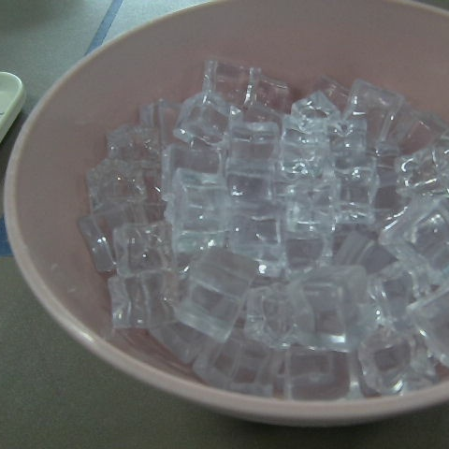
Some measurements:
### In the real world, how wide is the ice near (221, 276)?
Around 2.1 cm

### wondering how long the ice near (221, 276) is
Around 3.0 cm

